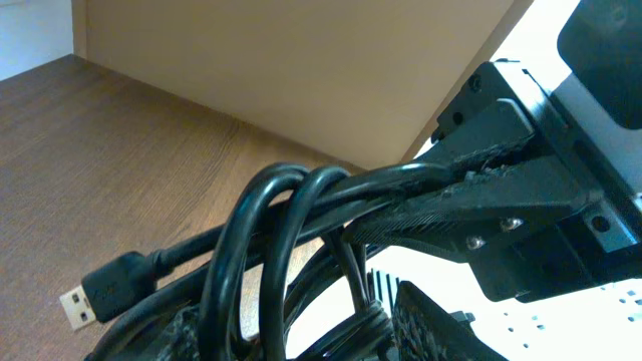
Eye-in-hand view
estimated depth of pixel (112, 49) ... 755 mm
depth at pixel (201, 165) ... 641 mm
lens-to-pixel (531, 117) distance ... 128 mm
